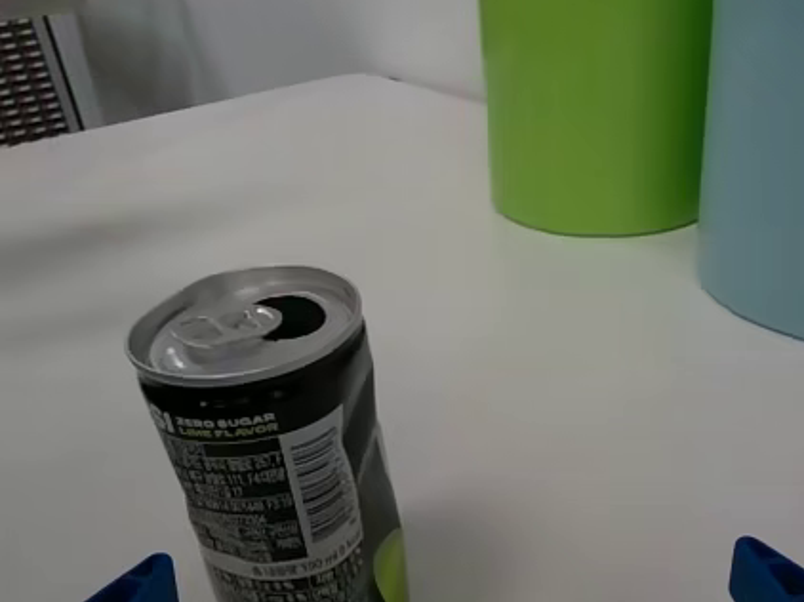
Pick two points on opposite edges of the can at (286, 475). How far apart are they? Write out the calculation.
Real size ≈ 4.9 cm
Opposite edges: (189, 511), (382, 441)
Apparent size = √((382 − 189)² + (511 − 441)²) = 205 px
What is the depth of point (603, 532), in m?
0.243
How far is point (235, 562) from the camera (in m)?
0.177
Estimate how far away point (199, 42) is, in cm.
142.7
